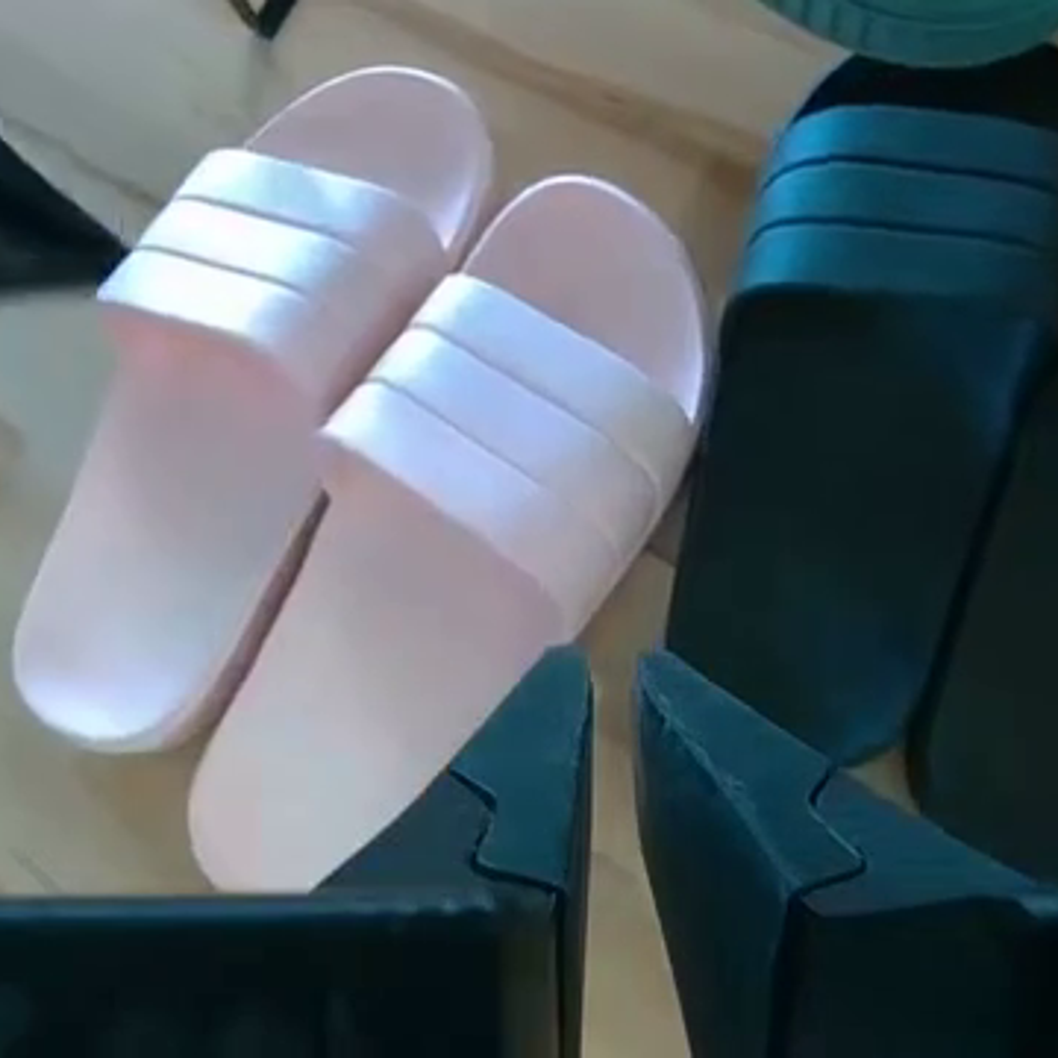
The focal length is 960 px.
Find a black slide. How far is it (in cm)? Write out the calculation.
Pixel: (891, 324)
Opposite edges: (720, 341), (1014, 423)
Size in pixels = √((1014 - 720)² + (423 - 341)²) = 305 px
Actual size ≈ 8.2 cm
Distance from the camera = focal length × actual size / size in pixels = 960 × 8.2 / 305 = 25.8 cm
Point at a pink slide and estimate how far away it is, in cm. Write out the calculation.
Pixel: (312, 233)
Opposite edges: (45, 721), (390, 69)
Size in pixels = √((390 - 45)² + (721 - 69)²) = 738 px
Actual size ≈ 25.1 cm
Distance from the camera = focal length × actual size / size in pixels = 960 × 25.1 / 738 = 32.7 cm
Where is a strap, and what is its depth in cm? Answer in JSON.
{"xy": [938, 142], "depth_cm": 26.4}
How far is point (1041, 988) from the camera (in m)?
0.036
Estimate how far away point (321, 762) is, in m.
0.314
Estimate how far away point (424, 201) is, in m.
0.321
